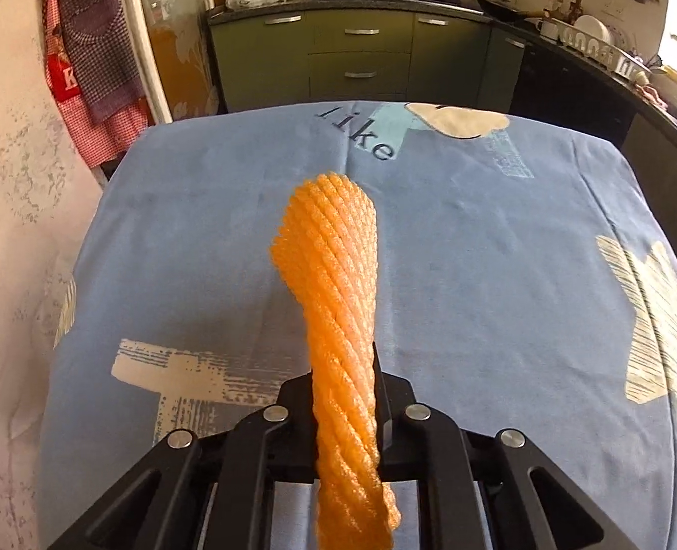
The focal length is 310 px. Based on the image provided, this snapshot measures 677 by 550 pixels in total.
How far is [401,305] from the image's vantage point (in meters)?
0.17

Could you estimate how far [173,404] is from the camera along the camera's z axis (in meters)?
0.14

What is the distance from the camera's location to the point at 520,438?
6.1 centimetres

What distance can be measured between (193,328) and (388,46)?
1409mm

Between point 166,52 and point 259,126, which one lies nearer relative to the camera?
point 259,126

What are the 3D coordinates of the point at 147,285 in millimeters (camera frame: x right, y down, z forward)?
(-133, 7, 185)

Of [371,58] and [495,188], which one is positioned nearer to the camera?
[495,188]

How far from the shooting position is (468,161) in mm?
254

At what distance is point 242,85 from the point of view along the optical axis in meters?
1.16

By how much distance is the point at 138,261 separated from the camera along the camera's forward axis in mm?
197

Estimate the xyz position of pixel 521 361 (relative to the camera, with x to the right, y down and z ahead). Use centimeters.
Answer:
(10.5, 4.9, 15.0)

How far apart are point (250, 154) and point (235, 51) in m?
1.19

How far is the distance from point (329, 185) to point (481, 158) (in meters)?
0.20

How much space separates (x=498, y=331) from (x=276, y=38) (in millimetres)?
1370

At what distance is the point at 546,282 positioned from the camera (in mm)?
180

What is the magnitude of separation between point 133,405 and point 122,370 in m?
0.03

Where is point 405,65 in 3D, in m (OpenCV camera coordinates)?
(0.304, -0.956, 1.151)

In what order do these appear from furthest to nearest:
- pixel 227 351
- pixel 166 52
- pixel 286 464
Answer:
pixel 166 52 > pixel 227 351 > pixel 286 464

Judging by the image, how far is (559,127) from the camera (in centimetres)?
28.0

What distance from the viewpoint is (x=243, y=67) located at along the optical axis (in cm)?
108.3

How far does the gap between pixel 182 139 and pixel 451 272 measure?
0.928 feet

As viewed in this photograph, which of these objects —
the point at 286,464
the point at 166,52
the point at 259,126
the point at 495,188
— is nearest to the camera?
the point at 286,464

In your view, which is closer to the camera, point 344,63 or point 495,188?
point 495,188
